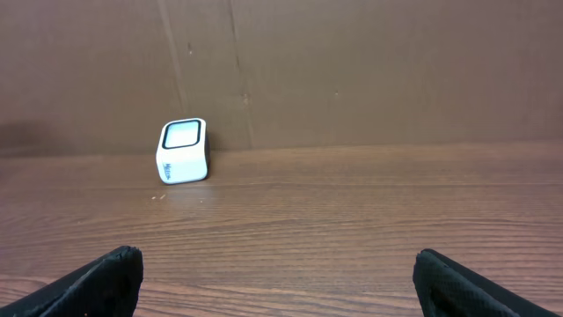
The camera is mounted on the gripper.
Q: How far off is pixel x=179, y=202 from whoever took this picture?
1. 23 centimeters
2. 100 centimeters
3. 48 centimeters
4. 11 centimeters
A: 3
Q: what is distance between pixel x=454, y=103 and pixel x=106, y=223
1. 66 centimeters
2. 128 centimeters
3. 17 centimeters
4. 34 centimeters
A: 1
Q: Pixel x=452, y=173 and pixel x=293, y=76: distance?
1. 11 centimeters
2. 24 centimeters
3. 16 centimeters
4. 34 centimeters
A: 4
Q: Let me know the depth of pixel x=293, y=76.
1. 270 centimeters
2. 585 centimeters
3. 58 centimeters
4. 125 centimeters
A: 3
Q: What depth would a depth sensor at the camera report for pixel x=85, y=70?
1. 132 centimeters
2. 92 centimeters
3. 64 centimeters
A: 3
